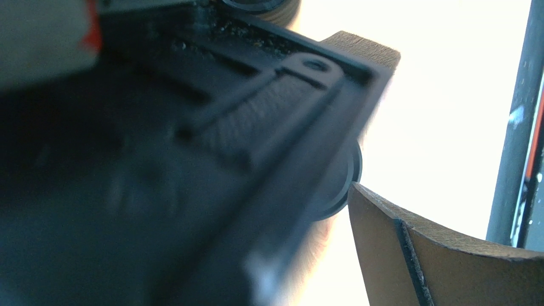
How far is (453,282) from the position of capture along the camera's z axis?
6.1 cm

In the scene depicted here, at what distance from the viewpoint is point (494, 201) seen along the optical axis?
0.30 metres

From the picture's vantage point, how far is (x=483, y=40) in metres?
0.28

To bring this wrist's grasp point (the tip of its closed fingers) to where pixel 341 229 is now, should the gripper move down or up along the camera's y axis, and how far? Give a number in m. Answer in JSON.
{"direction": "down", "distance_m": 0.065}

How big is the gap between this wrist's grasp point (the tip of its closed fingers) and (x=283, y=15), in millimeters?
180

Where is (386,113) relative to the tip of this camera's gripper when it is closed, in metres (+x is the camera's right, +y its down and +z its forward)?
(0.120, -0.065, 0.148)

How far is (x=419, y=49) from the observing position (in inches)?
11.39

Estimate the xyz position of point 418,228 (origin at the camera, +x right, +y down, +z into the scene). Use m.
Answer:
(0.044, 0.023, 0.084)

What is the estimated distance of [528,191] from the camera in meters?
0.29

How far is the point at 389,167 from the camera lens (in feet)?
0.99

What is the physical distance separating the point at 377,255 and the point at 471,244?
0.04 m

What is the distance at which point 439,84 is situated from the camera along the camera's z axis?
29.0 centimetres

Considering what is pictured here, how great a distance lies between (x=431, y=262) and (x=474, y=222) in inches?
11.50

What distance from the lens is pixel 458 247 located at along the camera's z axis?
0.222 feet

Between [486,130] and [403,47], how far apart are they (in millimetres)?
124

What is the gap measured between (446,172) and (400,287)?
0.26 metres

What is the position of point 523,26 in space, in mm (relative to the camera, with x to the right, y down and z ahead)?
(252, -132, 279)

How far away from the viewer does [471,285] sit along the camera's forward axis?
0.06m

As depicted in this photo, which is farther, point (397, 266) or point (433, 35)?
point (433, 35)

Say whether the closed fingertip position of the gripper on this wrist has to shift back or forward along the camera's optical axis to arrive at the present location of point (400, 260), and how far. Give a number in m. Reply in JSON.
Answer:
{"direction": "back", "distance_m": 0.063}

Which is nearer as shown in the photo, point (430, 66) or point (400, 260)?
point (400, 260)

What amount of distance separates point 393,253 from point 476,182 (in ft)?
0.88

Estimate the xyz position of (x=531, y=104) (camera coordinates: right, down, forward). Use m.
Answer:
(0.276, -0.055, 0.295)

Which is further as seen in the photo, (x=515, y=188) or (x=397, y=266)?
(x=515, y=188)

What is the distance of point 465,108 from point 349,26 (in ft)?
0.50
